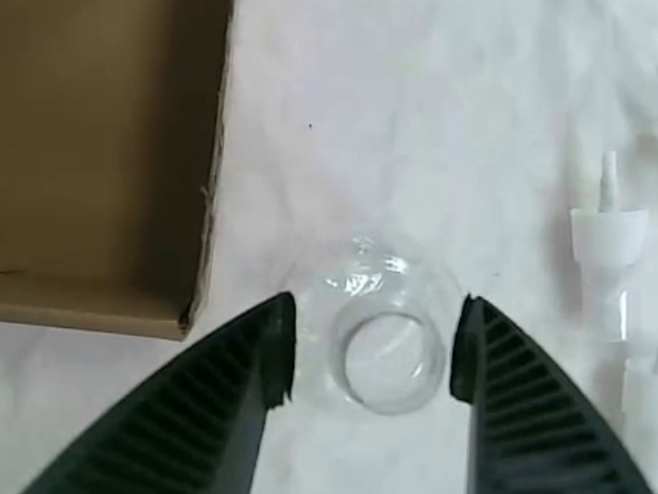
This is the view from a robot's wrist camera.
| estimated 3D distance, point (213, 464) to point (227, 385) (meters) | 0.019 |
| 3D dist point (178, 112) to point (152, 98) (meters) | 0.009 |
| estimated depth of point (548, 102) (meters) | 0.238 |
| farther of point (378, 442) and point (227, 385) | point (378, 442) |
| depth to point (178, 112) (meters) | 0.226 |
